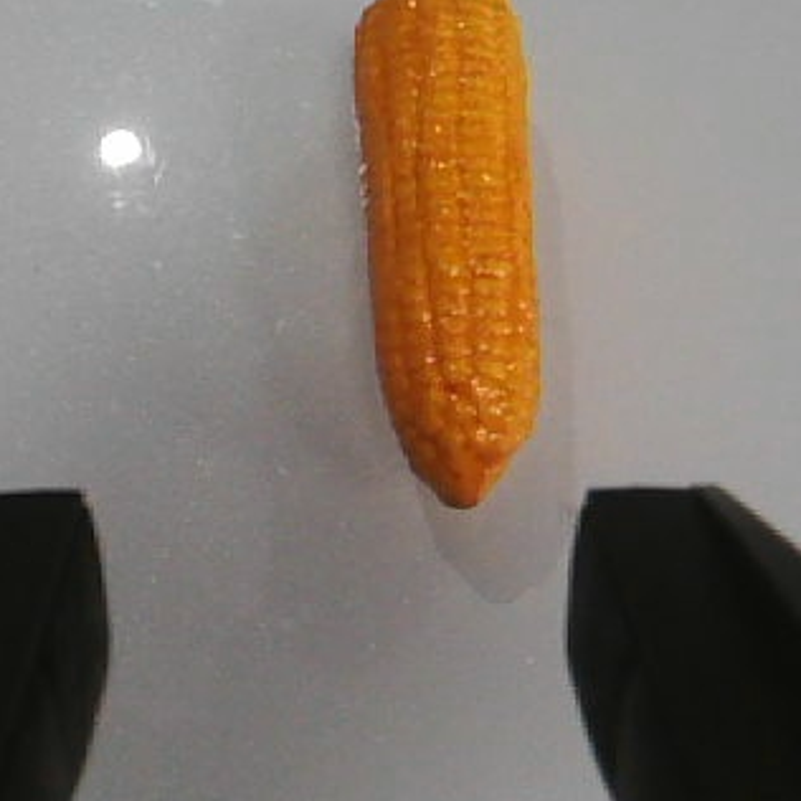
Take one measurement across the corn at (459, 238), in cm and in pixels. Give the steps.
Actual size ≈ 3.8 cm
Endpoints: (368, 243), (530, 235)
Size in the image = √((530 − 368)² + (243 − 235)²) = 162 px
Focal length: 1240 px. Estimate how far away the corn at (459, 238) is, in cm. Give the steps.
Depth = focal length × actual size ÷ size in the image = 1240 × 3.8 ÷ 162 = 29.1 cm
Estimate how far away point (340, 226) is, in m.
0.34
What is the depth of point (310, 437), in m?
0.31
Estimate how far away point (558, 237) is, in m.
0.33
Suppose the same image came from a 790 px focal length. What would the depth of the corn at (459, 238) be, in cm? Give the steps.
Depth = focal length × actual size ÷ size in the image = 790 × 3.8 ÷ 162 = 18.5 cm
